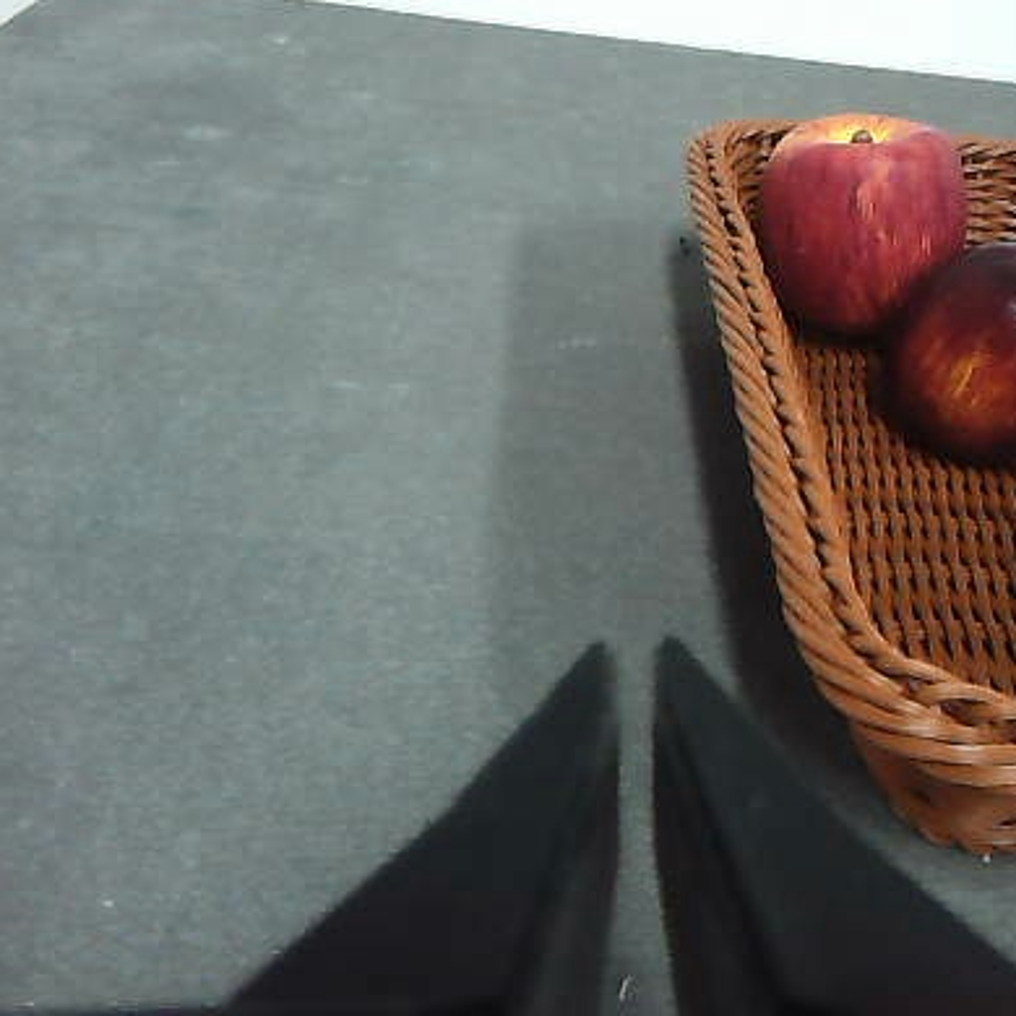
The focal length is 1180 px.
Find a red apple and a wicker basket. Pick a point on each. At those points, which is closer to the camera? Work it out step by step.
Red apple: at (863, 188), depth ≈ 37.1 cm
Wicker basket: at (910, 548), depth ≈ 31.9 cm
Comparison: 31.9 < 37.1
Answer: wicker basket
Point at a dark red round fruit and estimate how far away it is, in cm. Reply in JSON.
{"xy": [996, 339], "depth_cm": 32.6}
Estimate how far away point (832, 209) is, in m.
0.375
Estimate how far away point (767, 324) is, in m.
0.311
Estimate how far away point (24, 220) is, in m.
0.432
